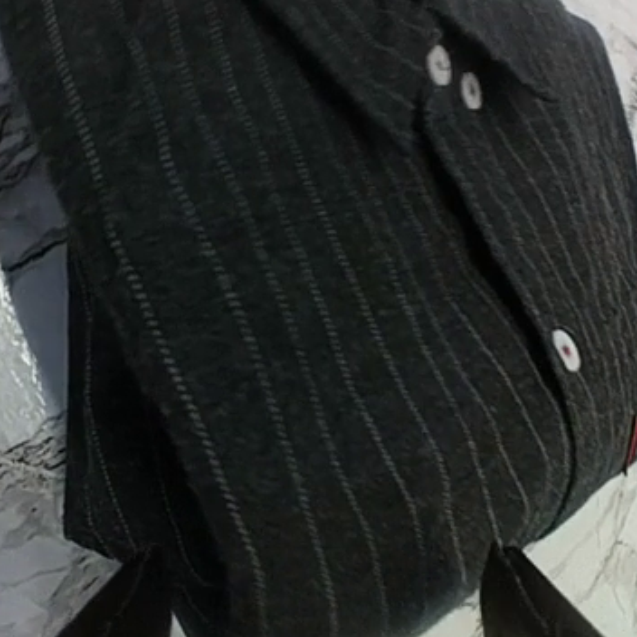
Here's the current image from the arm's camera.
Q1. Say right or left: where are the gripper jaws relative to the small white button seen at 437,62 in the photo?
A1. Left

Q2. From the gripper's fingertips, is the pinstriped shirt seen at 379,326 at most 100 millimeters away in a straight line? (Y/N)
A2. Y

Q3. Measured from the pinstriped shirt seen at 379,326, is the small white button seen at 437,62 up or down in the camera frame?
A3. Up

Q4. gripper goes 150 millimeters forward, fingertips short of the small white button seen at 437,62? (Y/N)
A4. N

